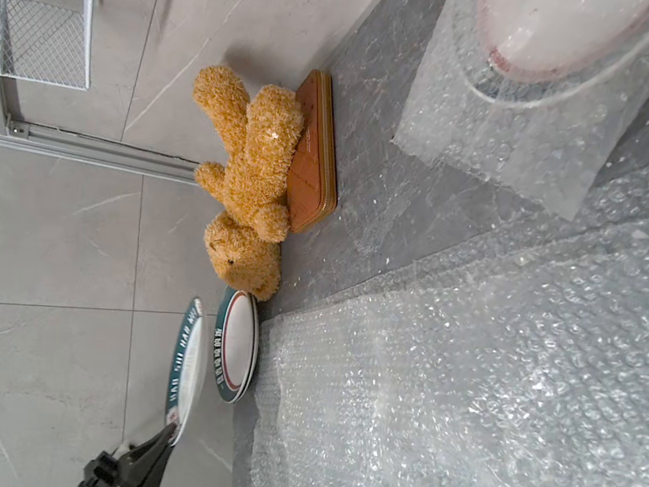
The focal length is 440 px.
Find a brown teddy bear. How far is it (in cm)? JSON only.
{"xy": [259, 126], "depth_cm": 53.8}
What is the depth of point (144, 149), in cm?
86.9
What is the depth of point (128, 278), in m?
0.833
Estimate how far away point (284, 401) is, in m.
0.620
